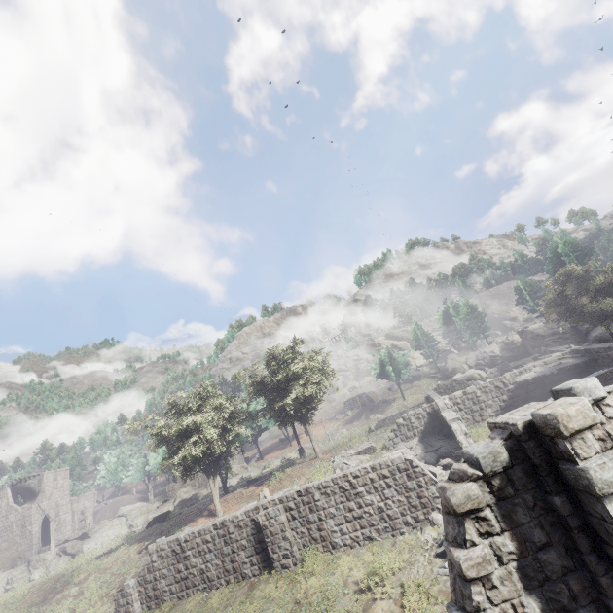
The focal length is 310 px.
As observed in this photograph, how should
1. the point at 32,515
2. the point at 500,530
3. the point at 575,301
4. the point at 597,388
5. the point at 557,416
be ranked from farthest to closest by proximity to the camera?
the point at 32,515 → the point at 575,301 → the point at 597,388 → the point at 500,530 → the point at 557,416

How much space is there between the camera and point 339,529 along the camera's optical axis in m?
14.5

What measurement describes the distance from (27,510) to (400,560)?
56.7m

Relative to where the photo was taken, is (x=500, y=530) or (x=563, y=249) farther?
(x=563, y=249)

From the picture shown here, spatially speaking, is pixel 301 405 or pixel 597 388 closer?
pixel 597 388

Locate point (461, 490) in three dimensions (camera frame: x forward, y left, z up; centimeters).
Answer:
(624, -312, -372)

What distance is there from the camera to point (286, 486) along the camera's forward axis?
966 inches

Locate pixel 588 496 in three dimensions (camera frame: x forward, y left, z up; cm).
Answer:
(547, -497, -337)

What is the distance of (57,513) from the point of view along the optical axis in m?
46.7

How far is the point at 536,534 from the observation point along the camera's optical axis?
6.00 meters

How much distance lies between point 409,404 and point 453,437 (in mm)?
28774

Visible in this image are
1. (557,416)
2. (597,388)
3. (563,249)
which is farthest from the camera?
(563,249)

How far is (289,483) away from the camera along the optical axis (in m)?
25.1

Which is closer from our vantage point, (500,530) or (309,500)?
(500,530)

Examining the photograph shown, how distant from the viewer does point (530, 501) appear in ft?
20.3

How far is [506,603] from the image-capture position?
5.69 m

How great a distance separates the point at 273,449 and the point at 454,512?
6058cm

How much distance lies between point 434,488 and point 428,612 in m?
4.66

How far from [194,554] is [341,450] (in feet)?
41.6

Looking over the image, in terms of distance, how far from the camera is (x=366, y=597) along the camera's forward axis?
1119 centimetres

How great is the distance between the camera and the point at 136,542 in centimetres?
2760

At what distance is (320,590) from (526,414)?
11.5 meters

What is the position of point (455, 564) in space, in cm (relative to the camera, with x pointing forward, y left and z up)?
(605, -291, -505)
